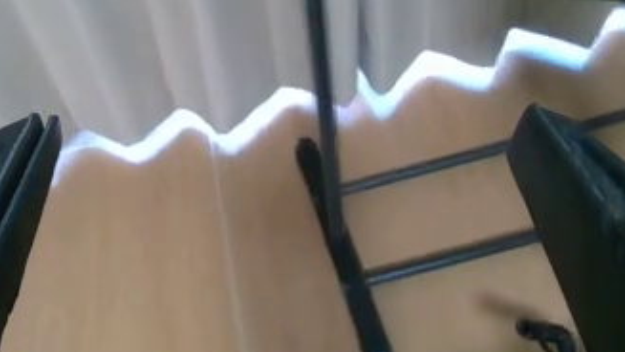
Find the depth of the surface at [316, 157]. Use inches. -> approx. 41.7 in
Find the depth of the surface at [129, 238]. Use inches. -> approx. 40.4 in
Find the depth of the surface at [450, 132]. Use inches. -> approx. 42.5 in
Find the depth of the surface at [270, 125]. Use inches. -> approx. 44.4 in
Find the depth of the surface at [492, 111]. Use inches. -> approx. 43.2 in
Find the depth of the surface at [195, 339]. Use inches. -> approx. 36.0 in
